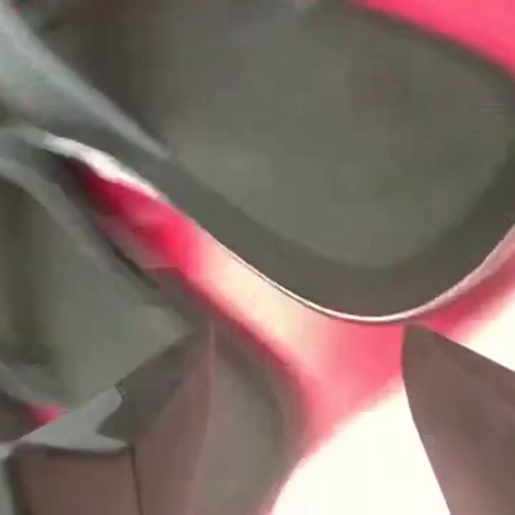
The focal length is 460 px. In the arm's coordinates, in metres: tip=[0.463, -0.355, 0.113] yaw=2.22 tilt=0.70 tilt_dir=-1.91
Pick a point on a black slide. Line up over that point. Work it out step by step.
Black slide: at (316, 143)
Where the gripper would land: (384, 345)
Error right in the image ≈ -0.019 m
Error up in the image ≈ 0.078 m
Image right, in the arm's axes = (cos(yaw), sin(yaw)) = (cos(2.22), sin(2.22)) = (-0.605, 0.797)
Image up, in the arm's axes = (-sin(yaw), cos(yaw)) = (-0.797, -0.605)
Move = error right × image right + error up × image up = -0.019 × (-0.605, 0.797) + 0.078 × (-0.797, -0.605) = (-0.051, -0.062) m
Target = tip + move = (0.463, -0.355) + (-0.051, -0.062) = (0.412, -0.417) m
Length of the move = √((-0.051)² + (-0.062)²) = 0.080 m
Lined up to begin with (within 0.02 m)? 0.080 ≥ 0.02, so no
